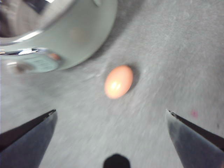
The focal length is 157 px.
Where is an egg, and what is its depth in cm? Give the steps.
Pixel: (119, 81)
Endpoints: (110, 98), (126, 65)
Size in pixels = sqrt((126 - 110)**2 + (98 - 65)**2) = 37 px
Actual size ~ 6.3 cm
Depth = focal length * actual size / size in pixels = 157 * 6.3 / 37 = 26.7 cm
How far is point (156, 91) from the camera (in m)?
0.275
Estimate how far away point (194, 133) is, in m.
0.097
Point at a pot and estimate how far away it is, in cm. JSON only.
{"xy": [81, 39], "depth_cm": 24.1}
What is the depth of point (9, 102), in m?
0.341
